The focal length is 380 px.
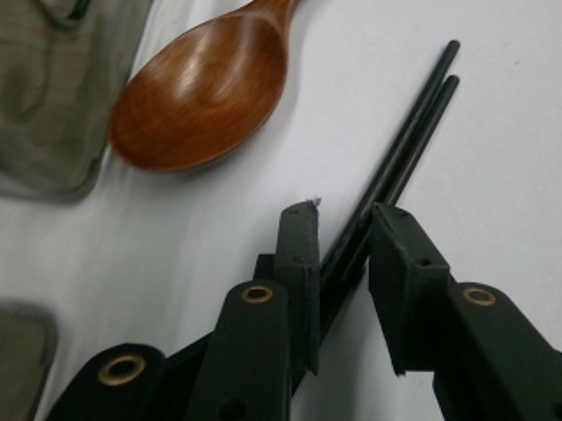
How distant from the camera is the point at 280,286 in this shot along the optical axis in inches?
2.74

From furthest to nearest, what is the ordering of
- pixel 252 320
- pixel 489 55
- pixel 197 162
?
pixel 489 55 > pixel 197 162 > pixel 252 320

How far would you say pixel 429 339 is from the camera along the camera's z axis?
69 mm

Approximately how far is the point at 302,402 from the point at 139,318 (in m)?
0.051

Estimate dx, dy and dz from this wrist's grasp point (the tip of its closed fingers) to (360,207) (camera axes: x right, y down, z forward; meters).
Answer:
(0.006, -0.008, 0.004)

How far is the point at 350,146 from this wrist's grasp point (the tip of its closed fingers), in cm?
3.1

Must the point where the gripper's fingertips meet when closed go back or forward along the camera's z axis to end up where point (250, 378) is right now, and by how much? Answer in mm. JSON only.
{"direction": "back", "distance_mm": 62}

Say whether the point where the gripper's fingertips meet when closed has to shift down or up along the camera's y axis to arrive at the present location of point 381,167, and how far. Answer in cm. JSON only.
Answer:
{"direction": "up", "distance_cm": 2.1}

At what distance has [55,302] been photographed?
0.367ft

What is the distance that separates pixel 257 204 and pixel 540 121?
0.331ft

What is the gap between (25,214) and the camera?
12.0cm

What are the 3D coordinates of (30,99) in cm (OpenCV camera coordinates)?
(-5.7, -2.6, 9.2)

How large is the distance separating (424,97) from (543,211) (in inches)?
2.12

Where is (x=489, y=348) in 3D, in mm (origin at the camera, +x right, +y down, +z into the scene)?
(29, 20, 51)

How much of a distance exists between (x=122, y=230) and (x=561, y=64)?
162 millimetres

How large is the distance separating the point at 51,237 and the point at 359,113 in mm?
103

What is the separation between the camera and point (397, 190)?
117mm

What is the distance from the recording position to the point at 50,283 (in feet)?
0.373

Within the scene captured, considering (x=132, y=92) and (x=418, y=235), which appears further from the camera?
(x=132, y=92)

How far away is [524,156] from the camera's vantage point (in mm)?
120

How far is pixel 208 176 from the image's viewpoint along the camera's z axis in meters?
0.122

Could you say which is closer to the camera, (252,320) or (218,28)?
(252,320)

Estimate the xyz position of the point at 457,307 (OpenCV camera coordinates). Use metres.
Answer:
(0.030, 0.016, 0.061)

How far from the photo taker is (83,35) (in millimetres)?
107

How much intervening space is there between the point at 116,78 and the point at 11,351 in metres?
0.084

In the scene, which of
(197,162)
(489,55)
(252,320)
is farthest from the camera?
(489,55)
